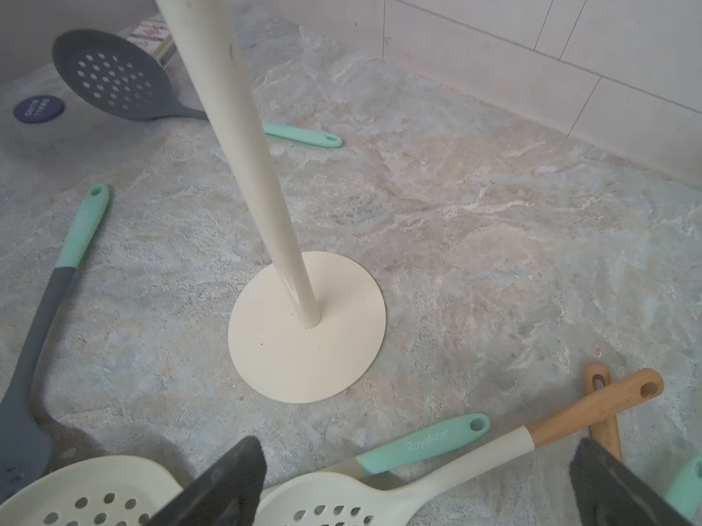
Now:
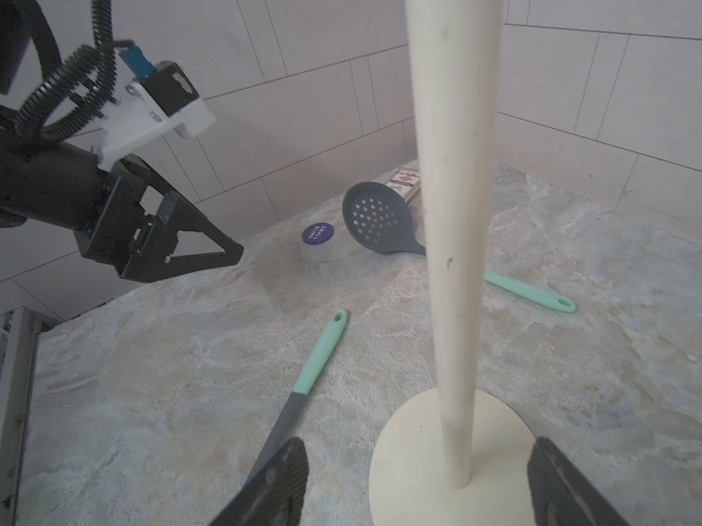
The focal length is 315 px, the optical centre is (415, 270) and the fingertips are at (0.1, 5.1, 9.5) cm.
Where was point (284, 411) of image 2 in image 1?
[48, 288]
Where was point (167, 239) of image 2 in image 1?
out of view
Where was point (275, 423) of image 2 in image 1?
[41, 301]
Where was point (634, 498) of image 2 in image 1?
[379, 255]
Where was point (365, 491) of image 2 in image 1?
[167, 319]
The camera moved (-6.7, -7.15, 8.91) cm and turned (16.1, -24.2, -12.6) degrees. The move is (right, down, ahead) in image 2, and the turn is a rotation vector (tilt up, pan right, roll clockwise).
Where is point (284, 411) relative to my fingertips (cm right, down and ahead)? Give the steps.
In image 1: (48, 288)
Lens distortion: small, but non-square pixels can throw off triangulation
Depth by eye ≈ 29.6 cm
Right of the camera ≈ -12.3 cm
Down from the camera ≈ 12.2 cm
From the fingertips = (right, down, depth) − fingertips = (-12.3, 12.2, 29.6) − (0.1, 5.1, 9.5) = (-12.4, 7.1, 20.1) cm
Between the fingers? no
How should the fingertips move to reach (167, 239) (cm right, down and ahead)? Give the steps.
In image 1: out of view, so can't triangulate
Depth by eye ≈ 25.7 cm
Right of the camera = (x − centre x) × depth / focal length = (167 − 415) × 25.7 / 315 = -20.2 cm
Down from the camera = (y − centre y) × depth / focal length = (239 − 270) × 25.7 / 315 = -2.5 cm
From the fingertips = (right, down, depth) − fingertips = (-20.2, -2.5, 25.7) − (0.1, 5.1, 9.5) = (-20.3, -7.6, 16.2) cm
Between the fingers? no
